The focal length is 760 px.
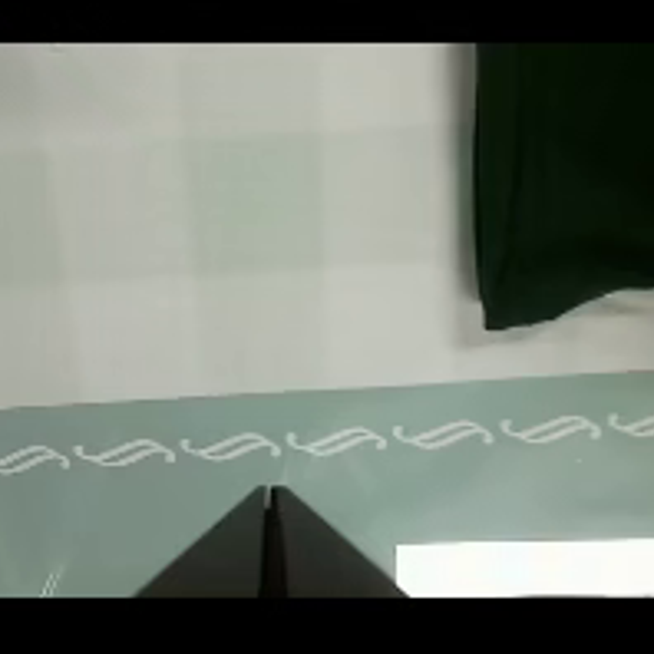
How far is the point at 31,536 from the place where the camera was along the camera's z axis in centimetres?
27.0

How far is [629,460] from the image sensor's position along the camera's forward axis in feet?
0.94

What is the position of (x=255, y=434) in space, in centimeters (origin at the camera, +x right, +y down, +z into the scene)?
(-2.5, 3.9, 26.9)

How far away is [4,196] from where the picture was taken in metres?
0.23

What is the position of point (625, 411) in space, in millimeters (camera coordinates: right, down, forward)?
(106, 30, 280)

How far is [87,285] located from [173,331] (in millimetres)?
32

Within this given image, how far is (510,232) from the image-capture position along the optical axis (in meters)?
0.25

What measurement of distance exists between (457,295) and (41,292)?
139mm

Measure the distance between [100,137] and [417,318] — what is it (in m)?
0.12

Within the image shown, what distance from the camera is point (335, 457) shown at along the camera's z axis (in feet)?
0.90

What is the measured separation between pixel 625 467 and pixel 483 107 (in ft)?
0.47

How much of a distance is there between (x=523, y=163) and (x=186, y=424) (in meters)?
0.14

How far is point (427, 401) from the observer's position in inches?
10.68

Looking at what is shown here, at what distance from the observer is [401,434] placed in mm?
274

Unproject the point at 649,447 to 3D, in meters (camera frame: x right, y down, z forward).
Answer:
(0.116, 0.044, 0.285)

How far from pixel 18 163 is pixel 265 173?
0.255 feet

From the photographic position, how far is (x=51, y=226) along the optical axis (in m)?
0.24

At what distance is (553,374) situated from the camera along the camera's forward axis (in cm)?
26.8
